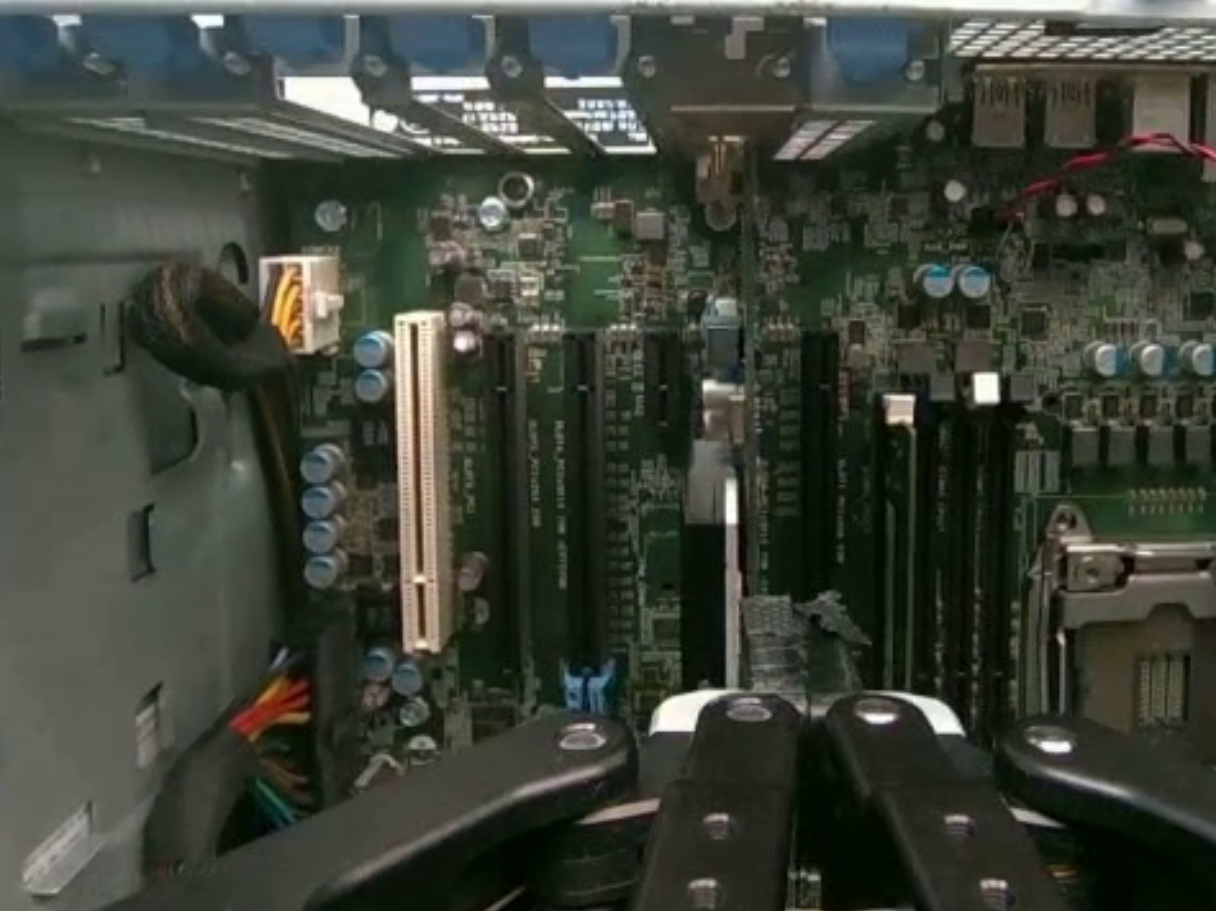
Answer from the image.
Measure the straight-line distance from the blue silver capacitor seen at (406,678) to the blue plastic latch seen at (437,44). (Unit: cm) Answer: 18.5 cm.
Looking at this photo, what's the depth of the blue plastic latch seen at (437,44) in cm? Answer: 14.2 cm.
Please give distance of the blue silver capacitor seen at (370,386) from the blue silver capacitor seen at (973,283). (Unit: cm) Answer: 15.6 cm.
